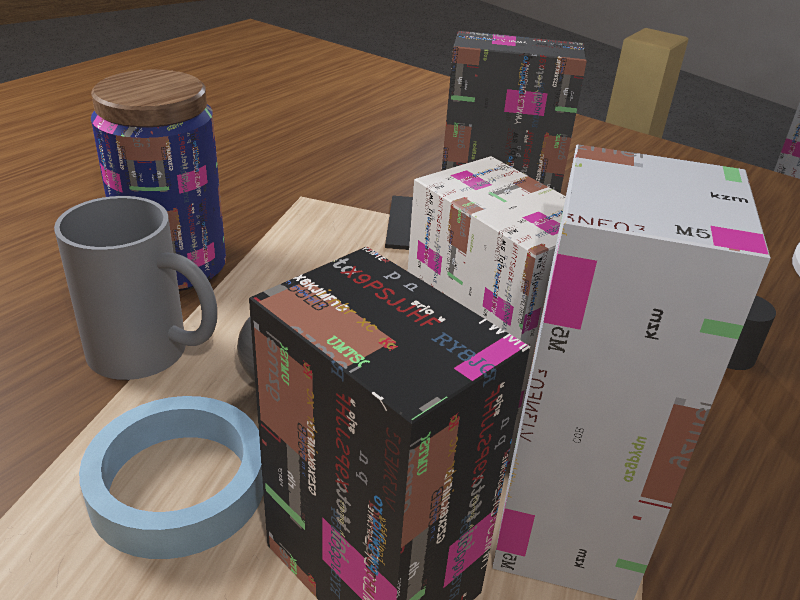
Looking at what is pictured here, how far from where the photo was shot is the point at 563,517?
0.36 meters

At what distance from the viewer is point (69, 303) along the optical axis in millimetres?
569

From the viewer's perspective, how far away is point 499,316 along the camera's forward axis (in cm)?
40.2

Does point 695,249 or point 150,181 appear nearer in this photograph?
point 695,249

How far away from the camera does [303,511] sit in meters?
0.35

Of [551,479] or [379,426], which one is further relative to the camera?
[551,479]

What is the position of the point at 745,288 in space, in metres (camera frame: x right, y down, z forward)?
(0.125, -0.004, 0.273)

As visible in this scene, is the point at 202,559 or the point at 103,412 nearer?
the point at 202,559

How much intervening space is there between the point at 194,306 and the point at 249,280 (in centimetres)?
5.1

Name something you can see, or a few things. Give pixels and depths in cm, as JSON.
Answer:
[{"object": "jar", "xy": [164, 156], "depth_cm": 51.8}]

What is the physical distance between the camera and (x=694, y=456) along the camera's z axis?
0.47 meters

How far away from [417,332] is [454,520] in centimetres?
8.5

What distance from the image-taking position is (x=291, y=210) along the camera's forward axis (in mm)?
701

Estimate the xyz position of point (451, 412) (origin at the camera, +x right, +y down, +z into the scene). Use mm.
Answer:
(18, 40, 271)

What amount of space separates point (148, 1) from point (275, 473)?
12.556 ft

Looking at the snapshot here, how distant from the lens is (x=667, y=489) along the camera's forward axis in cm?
33.6

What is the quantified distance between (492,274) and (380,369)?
138mm

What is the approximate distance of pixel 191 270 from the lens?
463 millimetres
